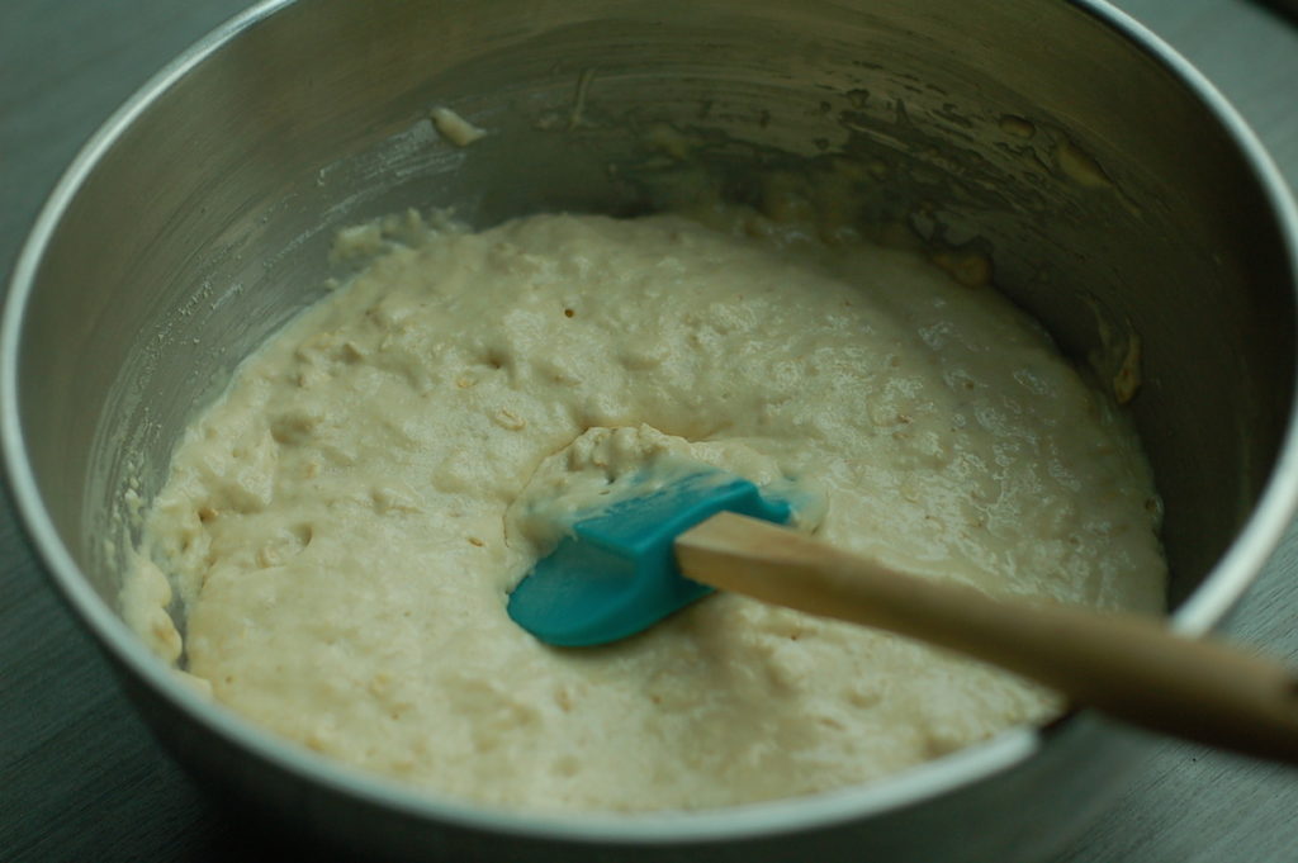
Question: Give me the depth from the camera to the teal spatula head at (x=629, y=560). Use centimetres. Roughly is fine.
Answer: 37 cm

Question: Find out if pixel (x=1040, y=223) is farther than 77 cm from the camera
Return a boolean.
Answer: false

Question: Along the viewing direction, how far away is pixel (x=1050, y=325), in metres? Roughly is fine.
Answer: 0.44 m

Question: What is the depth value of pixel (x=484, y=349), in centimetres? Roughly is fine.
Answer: 43 cm

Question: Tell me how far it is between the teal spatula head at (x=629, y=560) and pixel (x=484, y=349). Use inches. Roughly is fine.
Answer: 3 in

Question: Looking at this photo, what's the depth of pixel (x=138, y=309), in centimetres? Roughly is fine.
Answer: 40 cm

